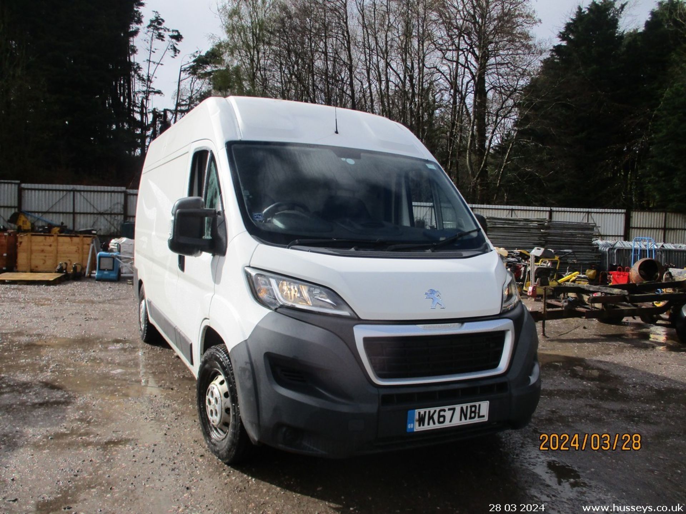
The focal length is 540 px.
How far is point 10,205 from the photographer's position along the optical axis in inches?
990

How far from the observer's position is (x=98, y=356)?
6.52m

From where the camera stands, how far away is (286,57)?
30.9 meters

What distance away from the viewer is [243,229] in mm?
3402

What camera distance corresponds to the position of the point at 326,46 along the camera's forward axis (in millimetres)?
30625

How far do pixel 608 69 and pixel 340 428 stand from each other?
132 ft

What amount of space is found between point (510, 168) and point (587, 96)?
29.1 ft

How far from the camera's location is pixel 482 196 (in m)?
29.2

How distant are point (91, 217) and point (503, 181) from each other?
2187cm

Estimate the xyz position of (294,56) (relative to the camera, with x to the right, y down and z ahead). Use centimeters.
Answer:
(-275, -1139, 3092)

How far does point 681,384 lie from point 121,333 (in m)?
7.18

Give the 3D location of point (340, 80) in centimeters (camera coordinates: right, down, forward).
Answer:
(-15, -1005, 3086)

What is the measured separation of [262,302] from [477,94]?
2683 centimetres

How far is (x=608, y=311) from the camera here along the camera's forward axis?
815cm

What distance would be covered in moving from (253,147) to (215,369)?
1558 millimetres

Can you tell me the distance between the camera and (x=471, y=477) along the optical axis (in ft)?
11.7

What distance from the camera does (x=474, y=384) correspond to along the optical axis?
317cm

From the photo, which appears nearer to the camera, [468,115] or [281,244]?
[281,244]

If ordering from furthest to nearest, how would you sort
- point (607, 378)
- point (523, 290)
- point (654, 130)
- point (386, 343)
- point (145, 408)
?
point (654, 130) → point (523, 290) → point (607, 378) → point (145, 408) → point (386, 343)

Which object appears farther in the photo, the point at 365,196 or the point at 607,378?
the point at 607,378

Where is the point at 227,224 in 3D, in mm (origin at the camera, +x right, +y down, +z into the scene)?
(-758, -211, 3557)

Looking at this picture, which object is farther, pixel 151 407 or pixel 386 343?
pixel 151 407

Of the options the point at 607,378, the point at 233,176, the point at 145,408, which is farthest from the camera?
the point at 607,378
